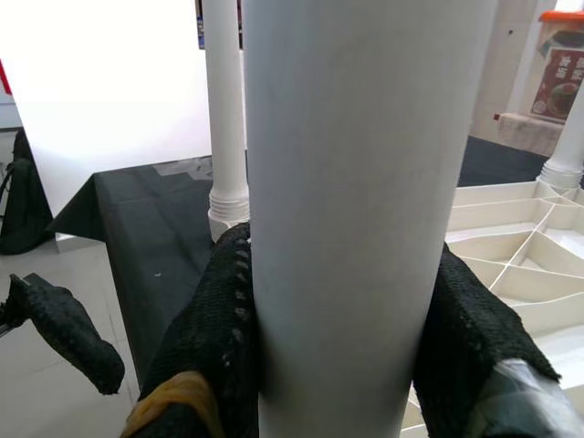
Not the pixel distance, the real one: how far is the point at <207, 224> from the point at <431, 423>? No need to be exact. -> About 40 cm, straight-line.
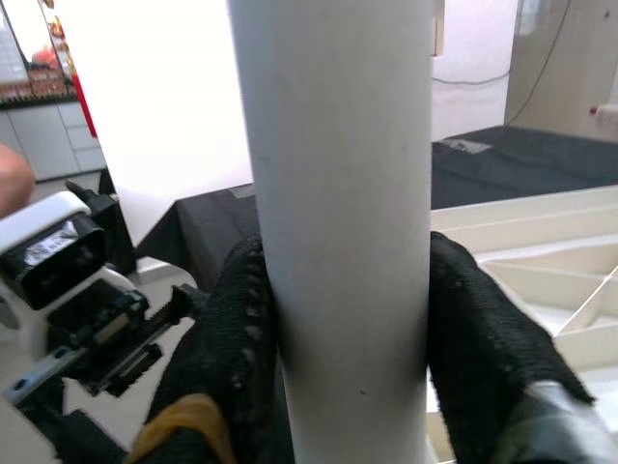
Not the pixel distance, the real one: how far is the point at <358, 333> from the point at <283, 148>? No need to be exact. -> About 4 cm, straight-line.
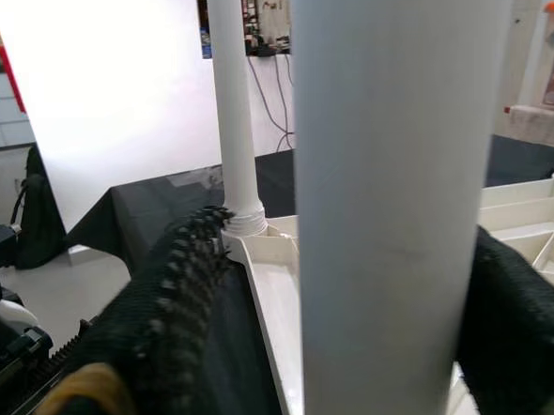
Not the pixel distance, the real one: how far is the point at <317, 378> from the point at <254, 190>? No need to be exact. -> About 36 cm, straight-line.
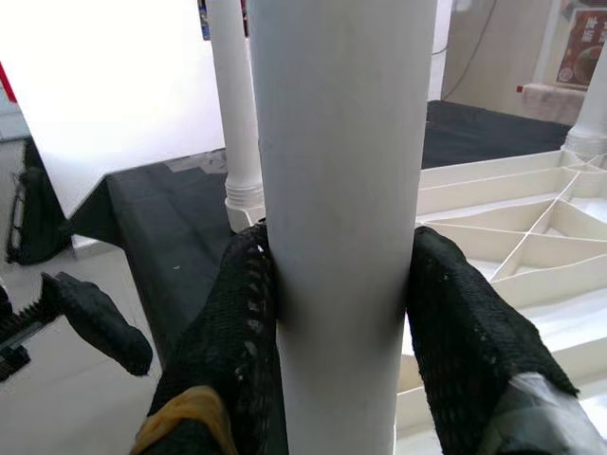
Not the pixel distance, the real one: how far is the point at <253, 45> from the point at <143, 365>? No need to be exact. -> About 15 cm, straight-line.
